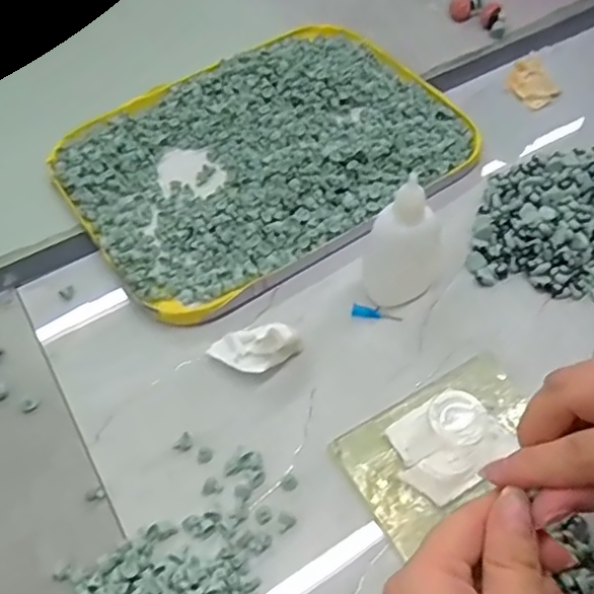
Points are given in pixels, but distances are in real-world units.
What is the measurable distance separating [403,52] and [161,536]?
440 mm

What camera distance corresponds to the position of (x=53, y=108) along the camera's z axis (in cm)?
60.5

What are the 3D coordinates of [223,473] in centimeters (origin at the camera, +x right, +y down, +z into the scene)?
(-3.8, 9.1, 31.4)

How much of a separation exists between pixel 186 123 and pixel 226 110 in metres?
0.03

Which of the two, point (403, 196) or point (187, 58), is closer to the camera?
point (403, 196)

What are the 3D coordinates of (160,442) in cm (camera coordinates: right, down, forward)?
(-7.3, 7.8, 32.7)

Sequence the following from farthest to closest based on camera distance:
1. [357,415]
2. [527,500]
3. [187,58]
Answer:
1. [187,58]
2. [357,415]
3. [527,500]

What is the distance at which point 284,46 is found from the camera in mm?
504

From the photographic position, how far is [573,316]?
36.2cm

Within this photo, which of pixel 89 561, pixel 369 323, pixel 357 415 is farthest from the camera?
pixel 369 323

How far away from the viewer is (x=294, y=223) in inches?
15.63

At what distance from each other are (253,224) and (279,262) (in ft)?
0.11

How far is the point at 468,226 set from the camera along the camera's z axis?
405 millimetres

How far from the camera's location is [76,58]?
0.60m

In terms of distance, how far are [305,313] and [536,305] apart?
13.9cm

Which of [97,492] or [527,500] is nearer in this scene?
[527,500]

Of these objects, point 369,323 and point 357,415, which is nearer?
point 357,415

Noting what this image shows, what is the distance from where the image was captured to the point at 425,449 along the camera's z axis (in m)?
0.31

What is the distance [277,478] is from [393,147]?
245mm

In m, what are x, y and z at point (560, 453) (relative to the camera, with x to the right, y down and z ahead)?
(0.095, 0.057, 0.221)

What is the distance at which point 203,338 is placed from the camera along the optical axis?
36.2 cm

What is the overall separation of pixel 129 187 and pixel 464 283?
23.6cm

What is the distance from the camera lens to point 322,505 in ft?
1.00
